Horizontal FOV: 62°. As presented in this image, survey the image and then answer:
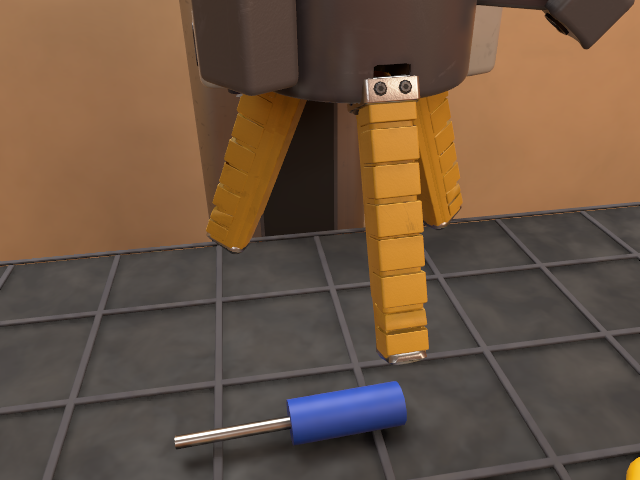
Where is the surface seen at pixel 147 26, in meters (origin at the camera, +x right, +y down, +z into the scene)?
(-0.388, -0.480, 1.203)

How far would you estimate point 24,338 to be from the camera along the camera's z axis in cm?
43.1

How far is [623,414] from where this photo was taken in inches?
13.94

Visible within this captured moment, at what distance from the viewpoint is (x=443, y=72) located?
0.19 m

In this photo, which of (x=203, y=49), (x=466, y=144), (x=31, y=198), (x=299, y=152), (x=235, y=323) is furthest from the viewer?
(x=466, y=144)

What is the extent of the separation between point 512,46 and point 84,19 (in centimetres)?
102.2

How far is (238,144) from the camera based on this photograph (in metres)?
0.25

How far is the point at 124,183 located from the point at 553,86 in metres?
1.16

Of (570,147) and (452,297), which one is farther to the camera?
(570,147)

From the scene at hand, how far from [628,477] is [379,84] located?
26.4 cm

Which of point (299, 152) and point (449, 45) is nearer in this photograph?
point (449, 45)

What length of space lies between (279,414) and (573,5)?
287 mm

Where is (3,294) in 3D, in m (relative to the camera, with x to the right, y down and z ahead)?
(-0.286, 0.049, 0.484)

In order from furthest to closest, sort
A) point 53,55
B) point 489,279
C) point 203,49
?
1. point 53,55
2. point 489,279
3. point 203,49

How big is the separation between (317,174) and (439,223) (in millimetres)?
585

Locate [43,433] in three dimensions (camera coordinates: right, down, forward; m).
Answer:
(-0.180, 0.126, 0.349)

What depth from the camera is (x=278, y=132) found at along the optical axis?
23.8 cm

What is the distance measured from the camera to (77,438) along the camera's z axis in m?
0.34

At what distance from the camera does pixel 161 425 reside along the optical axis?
0.35m

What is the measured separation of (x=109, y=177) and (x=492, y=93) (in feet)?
3.34

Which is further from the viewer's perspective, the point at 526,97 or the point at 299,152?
the point at 526,97

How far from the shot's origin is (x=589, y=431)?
13.50 inches

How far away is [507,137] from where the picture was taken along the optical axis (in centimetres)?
148.4
